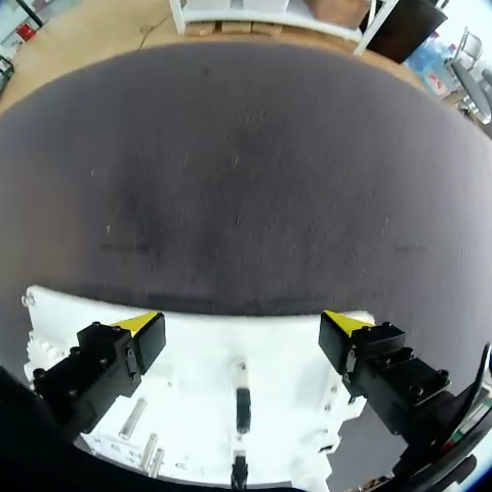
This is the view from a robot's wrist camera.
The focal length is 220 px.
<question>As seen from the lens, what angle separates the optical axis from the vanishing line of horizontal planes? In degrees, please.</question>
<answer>86</answer>
